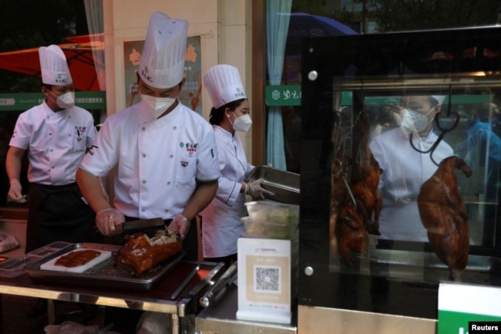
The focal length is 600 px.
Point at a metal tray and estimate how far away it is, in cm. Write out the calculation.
Pixel: (102, 271)
Opposite edges: (25, 269), (169, 271)
Apparent size = √((169 - 25)² + (271 - 269)²) = 144 px
Actual size ≈ 51.2 cm
Depth = focal length × actual size / apparent size = 600 × 51.2 / 144 = 213.3 cm
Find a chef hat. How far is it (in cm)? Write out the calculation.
Pixel: (163, 51)
Opposite edges: (159, 87), (168, 16)
Apparent size = √((168 - 159)² + (87 - 16)²) = 72 px
Actual size ≈ 30.0 cm
Depth = focal length × actual size / apparent size = 600 × 30.0 / 72 = 250.0 cm
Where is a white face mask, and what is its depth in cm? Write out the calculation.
Pixel: (157, 104)
Opposite edges: (144, 102), (171, 105)
Apparent size = √((171 - 144)² + (105 - 102)²) = 27 px
Actual size ≈ 11.4 cm
Depth = focal length × actual size / apparent size = 600 × 11.4 / 27 = 253.3 cm
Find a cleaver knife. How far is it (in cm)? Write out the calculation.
Pixel: (142, 224)
Opposite edges: (122, 226), (163, 221)
Apparent size = √((163 - 122)² + (226 - 221)²) = 41 px
Actual size ≈ 15.9 cm
Depth = focal length × actual size / apparent size = 600 × 15.9 / 41 = 232.7 cm
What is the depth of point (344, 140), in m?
1.863
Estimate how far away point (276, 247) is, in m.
1.890
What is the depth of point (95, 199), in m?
2.507
